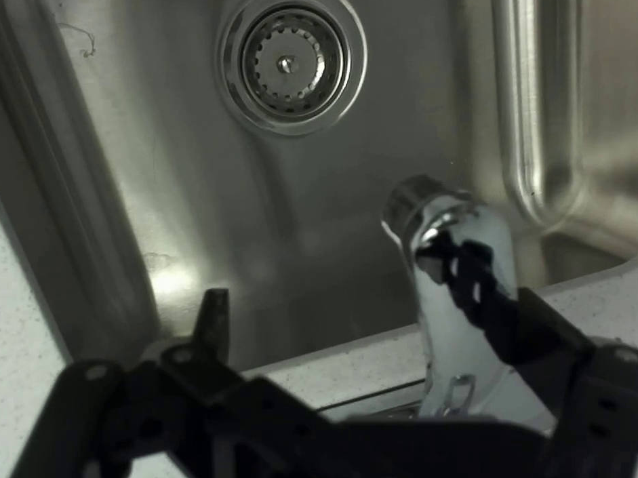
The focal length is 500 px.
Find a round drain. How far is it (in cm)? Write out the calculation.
Pixel: (293, 52)
Opposite edges: (220, 65), (365, 65)
Span in the image = 365 - 220 = 145 px
Real span ≈ 12.2 cm
Distance = focal length × real span / span in the image = 500 × 12.2 / 145 = 42.1 cm
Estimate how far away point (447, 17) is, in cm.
40.9
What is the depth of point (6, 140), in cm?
31.4
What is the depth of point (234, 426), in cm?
8.9
